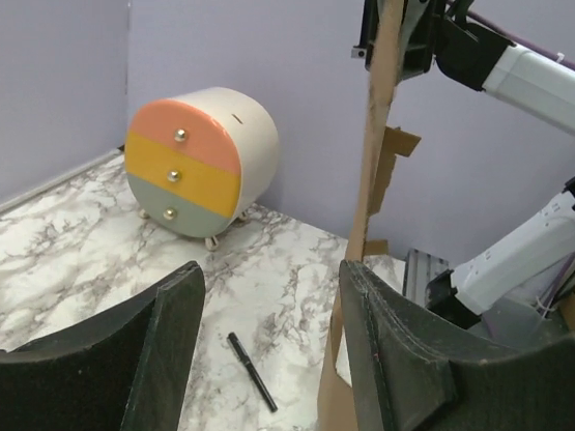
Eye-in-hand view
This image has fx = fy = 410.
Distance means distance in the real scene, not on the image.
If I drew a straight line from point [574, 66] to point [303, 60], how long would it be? Looks like 47.9 centimeters.
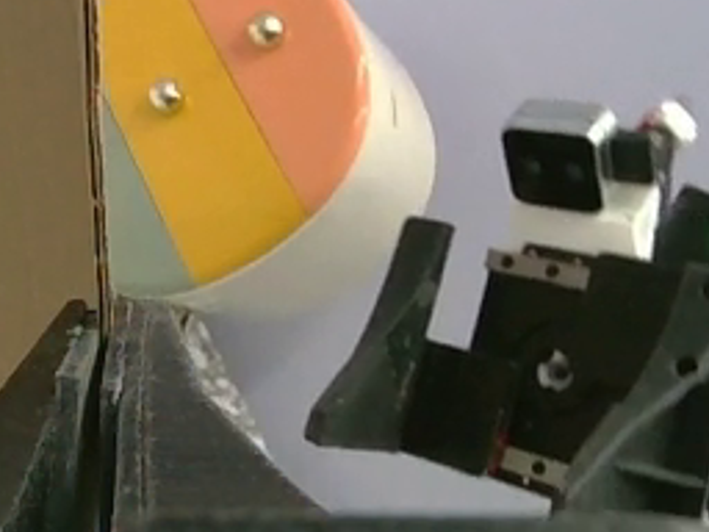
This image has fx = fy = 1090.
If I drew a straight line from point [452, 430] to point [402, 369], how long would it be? Looks like 3.3 centimeters.
